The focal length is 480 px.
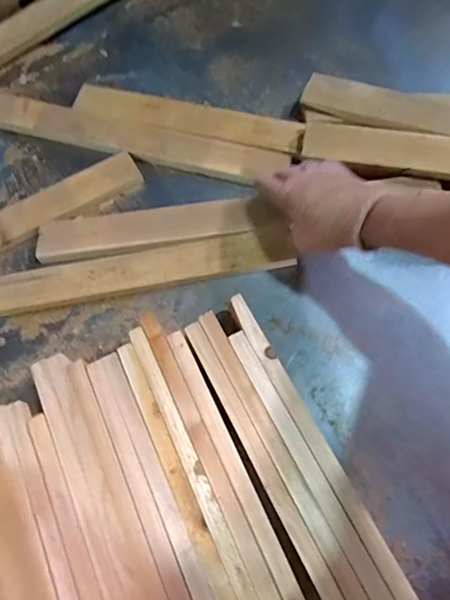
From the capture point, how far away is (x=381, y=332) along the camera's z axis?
562 millimetres

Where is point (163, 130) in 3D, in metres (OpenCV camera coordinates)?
(-0.088, -0.243, 0.681)

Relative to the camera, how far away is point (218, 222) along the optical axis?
62.6 cm

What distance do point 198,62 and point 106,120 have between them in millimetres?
192

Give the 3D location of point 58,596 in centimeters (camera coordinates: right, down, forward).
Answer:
(-15.4, 27.3, 43.8)

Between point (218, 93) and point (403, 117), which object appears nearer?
point (403, 117)

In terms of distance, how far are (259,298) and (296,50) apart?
447 millimetres

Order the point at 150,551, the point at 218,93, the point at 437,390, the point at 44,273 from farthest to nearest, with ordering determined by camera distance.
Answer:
the point at 218,93 → the point at 44,273 → the point at 437,390 → the point at 150,551

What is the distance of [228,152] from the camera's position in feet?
2.170

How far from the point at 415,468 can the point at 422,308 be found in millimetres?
184

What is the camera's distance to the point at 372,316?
568 mm

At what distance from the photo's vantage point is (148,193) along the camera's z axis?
2.188ft

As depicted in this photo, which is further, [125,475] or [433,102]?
[433,102]

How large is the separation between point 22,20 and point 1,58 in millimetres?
68

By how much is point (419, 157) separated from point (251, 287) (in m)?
0.275

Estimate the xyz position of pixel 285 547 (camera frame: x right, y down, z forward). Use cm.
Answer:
(5.7, 23.0, 44.2)

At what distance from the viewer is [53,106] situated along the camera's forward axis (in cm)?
71.7

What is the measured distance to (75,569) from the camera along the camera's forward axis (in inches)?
17.57

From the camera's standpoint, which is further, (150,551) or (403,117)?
(403,117)

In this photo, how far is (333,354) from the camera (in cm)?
55.7

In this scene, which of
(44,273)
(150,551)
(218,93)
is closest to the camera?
(150,551)

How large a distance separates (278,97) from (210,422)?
50.7cm

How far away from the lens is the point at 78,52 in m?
0.790
